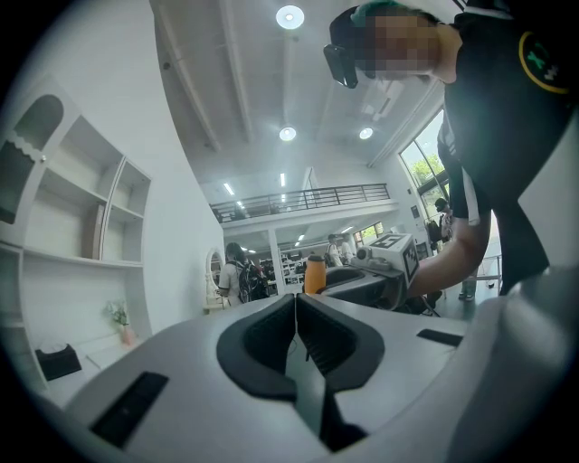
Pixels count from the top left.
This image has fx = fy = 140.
Which has more distance from the camera: the screwdriver @ (x=315, y=274) or the point at (x=211, y=155)?
[a] the point at (x=211, y=155)
[b] the screwdriver @ (x=315, y=274)

[a]

What's the distance to the point at (x=341, y=157) from the camera position?
[a] 9.7 metres
[b] 6.1 metres

[b]

Please identify which of the point at (x=327, y=132) and the point at (x=366, y=179) is nearest the camera.
[a] the point at (x=366, y=179)
[b] the point at (x=327, y=132)

[b]

